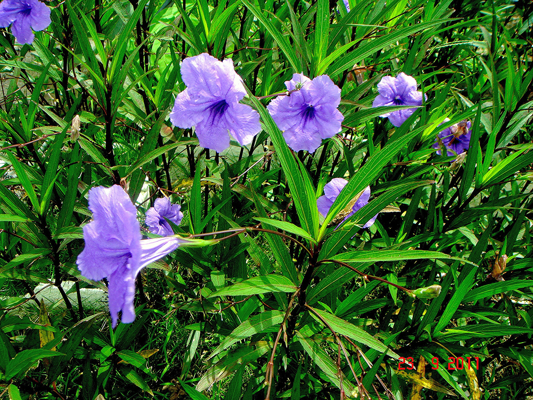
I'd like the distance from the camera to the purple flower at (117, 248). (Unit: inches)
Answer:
8.1
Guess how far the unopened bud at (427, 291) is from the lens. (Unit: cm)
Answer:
21.2
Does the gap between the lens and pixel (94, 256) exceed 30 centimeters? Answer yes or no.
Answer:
no
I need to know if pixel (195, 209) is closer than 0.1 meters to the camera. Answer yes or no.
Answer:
no
